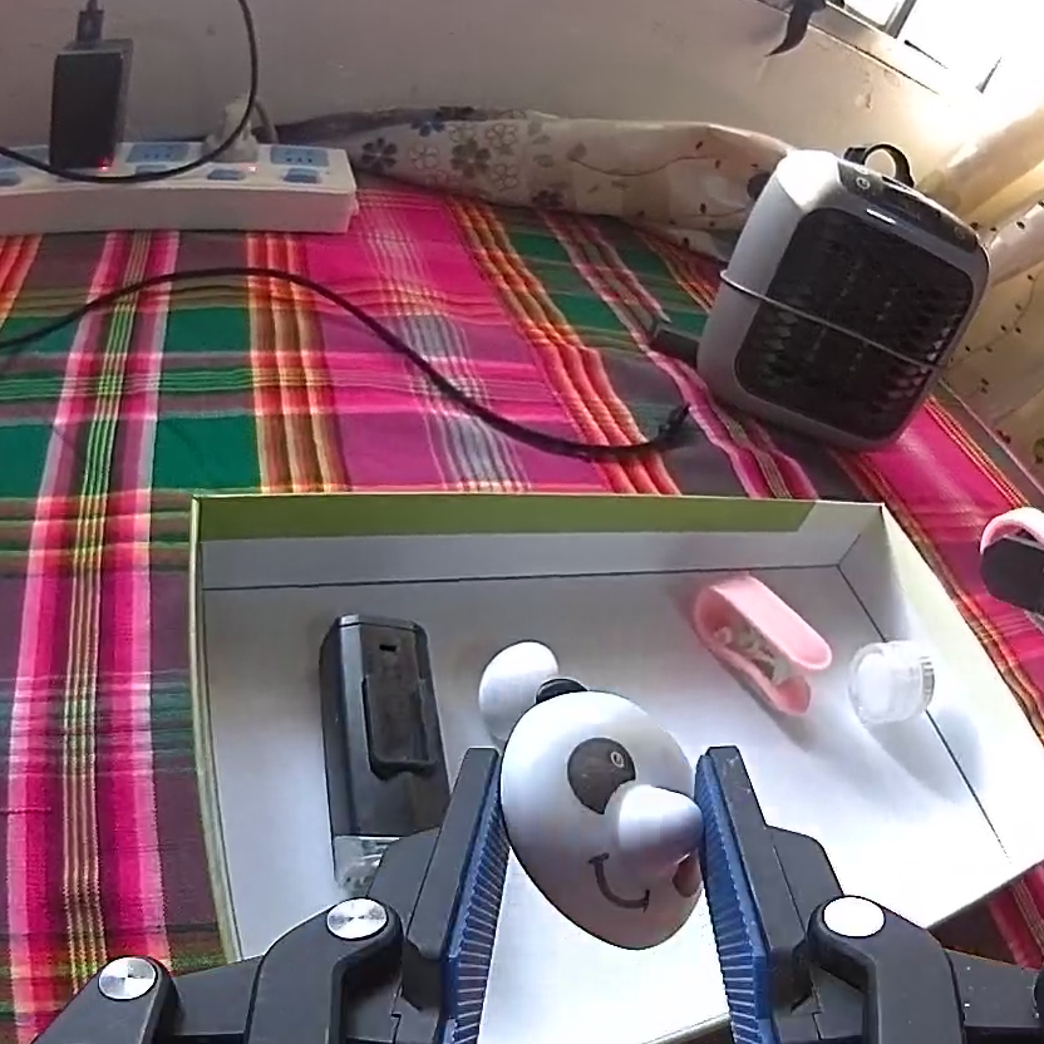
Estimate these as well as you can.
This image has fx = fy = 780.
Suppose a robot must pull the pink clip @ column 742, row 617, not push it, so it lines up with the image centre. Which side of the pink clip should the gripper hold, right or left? left
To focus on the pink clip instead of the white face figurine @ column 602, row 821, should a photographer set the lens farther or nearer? farther
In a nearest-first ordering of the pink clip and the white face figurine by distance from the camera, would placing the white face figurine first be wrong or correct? correct
